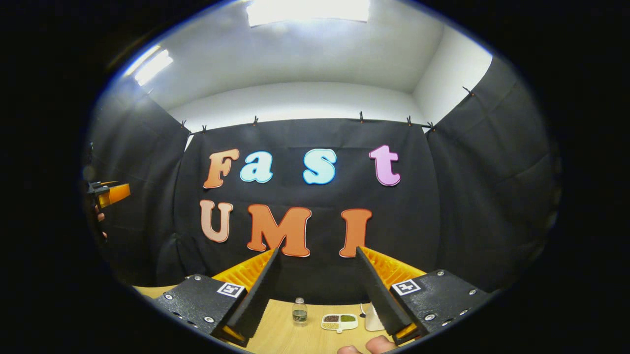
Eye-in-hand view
**Question:** Find the real distance, not the image one, between the spot at (250, 276) and the spot at (214, 280). In centimetres, please.
**Answer:** 2.6 cm

**Question:** Checking: how far is the spot at (214, 280) from my camera right now? In centimetres, please.
**Answer:** 6.2 cm

**Question:** Would you say the spot at (349, 260) or the spot at (389, 280) is farther from the camera?
**Answer:** the spot at (349, 260)

**Question:** Distance of the spot at (248, 271) relative to the spot at (389, 280)? In centimetres, please.
**Answer:** 8.9 cm

**Question:** From where the camera stands, is the spot at (237, 298) or the spot at (250, 276) closer?
**Answer:** the spot at (237, 298)

**Question:** From the camera's point of view, is the spot at (378, 291) more than 4 cm away? Yes or no?
**Answer:** yes

**Question:** Could you estimate how far the spot at (248, 271) is from the camera? In centimetres, please.
**Answer:** 8.7 cm

